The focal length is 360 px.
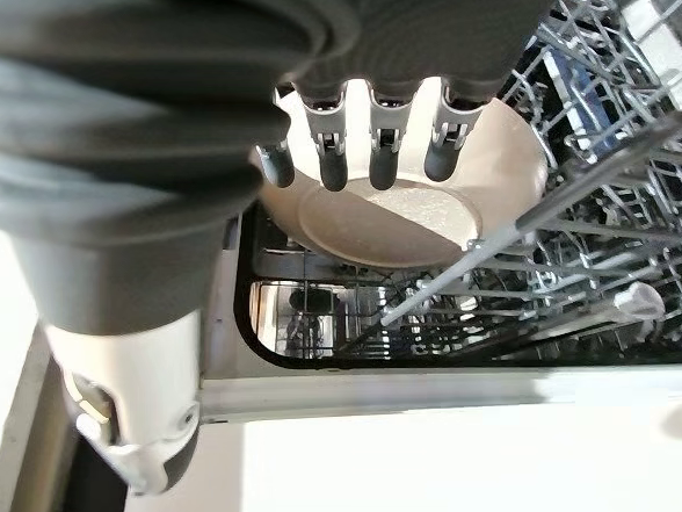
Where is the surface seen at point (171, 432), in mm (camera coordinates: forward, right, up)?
(79, -38, -39)

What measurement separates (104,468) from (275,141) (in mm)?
156

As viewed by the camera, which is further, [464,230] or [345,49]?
[464,230]

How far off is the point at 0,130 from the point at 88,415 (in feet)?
0.180

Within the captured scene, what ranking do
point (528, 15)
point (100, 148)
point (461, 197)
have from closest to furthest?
point (100, 148), point (528, 15), point (461, 197)

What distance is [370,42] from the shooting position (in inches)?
2.59

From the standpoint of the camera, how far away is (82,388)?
0.067 metres

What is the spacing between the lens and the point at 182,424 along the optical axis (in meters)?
0.080

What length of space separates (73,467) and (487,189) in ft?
0.871

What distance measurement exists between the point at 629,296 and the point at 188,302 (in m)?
0.203

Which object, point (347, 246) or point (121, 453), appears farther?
point (347, 246)

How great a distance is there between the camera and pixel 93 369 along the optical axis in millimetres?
65

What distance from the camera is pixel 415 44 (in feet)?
0.223

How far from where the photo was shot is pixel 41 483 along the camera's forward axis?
4.99 inches

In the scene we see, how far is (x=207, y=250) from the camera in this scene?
0.061m

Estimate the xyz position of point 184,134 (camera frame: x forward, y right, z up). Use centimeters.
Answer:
(4.9, -2.0, 1.6)

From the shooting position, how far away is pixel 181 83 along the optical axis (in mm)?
46
